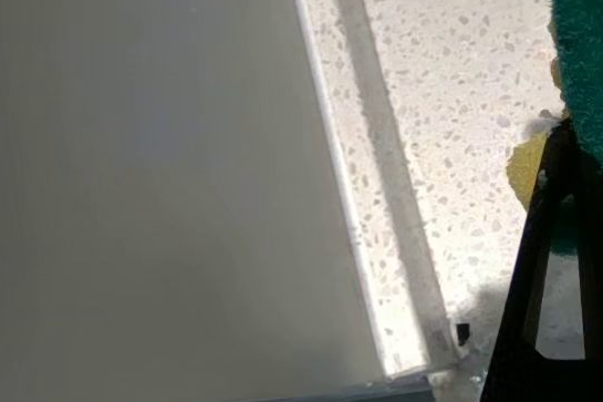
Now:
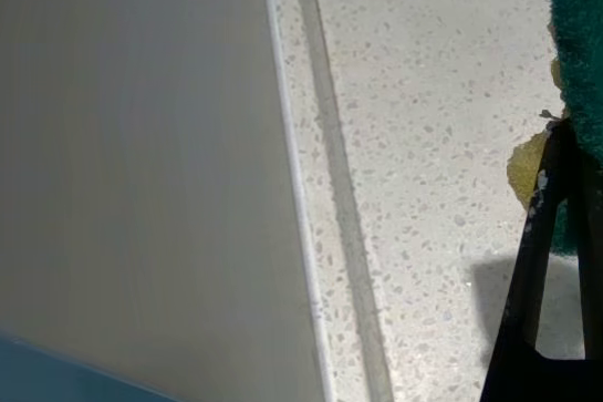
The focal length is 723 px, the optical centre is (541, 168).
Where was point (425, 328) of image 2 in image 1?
[474, 239]
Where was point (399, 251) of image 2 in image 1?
[442, 158]
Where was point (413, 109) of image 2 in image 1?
out of view
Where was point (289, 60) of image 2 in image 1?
out of view
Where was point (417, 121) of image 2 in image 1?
[451, 11]
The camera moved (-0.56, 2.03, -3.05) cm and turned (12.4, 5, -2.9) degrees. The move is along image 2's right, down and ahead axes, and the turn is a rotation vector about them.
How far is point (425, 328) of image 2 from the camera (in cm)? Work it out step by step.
Same point in image 1: (474, 239)
Lens distortion: small
With the camera's turn undone = (474, 239) rotated by (-12.4, -5, 2.9) degrees = (397, 400)
Parallax in y = 400 - 328 = 72 px
Pixels from centre = 400 - 168 = 232 px
Depth = (focal length * move down - pixels from centre * move ahead) / parallax = (723 * 2.03 - 232 * (-3.05)) / 72 = (1467.69 - (-707.6)) / 72 = 2175.29 / 72 = 30.2 cm
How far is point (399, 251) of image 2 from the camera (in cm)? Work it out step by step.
Same point in image 1: (442, 158)
Lens distortion: small
With the camera's turn undone = (442, 158) rotated by (-12.4, -5, 2.9) degrees = (370, 311)
Parallax in y = 311 - 251 = 60 px
Pixels from centre = 311 - 168 = 143 px
Depth = (focal length * move down - pixels from centre * move ahead) / parallax = (723 * 2.03 - 143 * (-3.05)) / 60 = (1467.69 - (-436.15)) / 60 = 1903.84 / 60 = 31.7 cm
